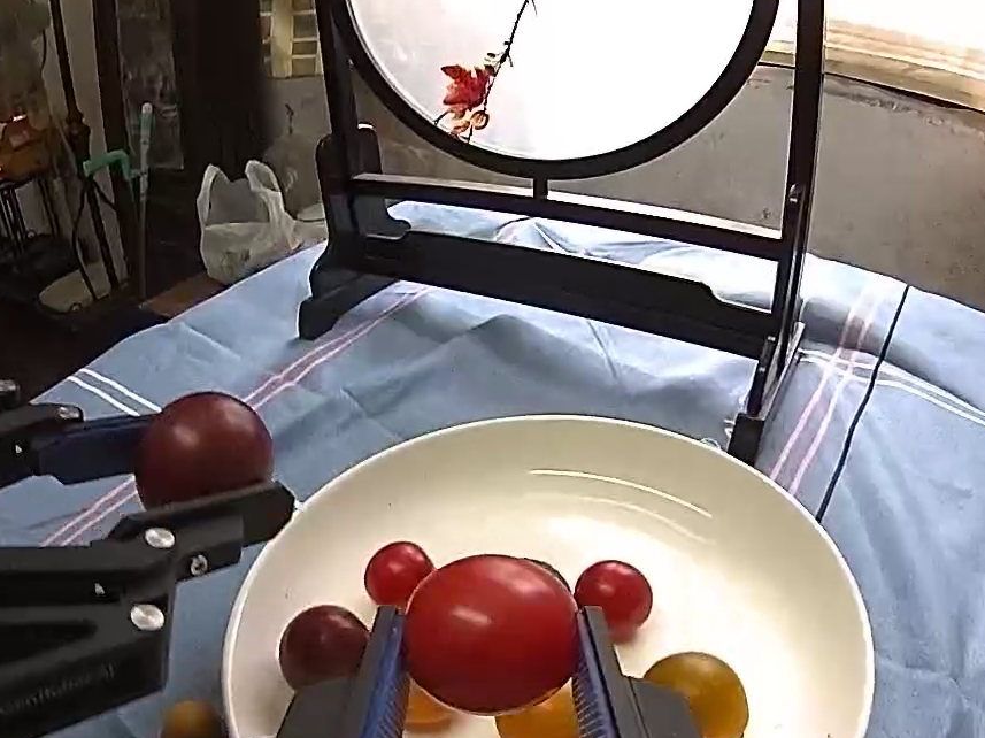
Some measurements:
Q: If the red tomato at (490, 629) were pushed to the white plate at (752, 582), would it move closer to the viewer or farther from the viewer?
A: farther
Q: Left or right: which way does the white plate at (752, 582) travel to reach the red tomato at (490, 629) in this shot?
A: left
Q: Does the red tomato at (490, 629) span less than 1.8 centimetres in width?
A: no
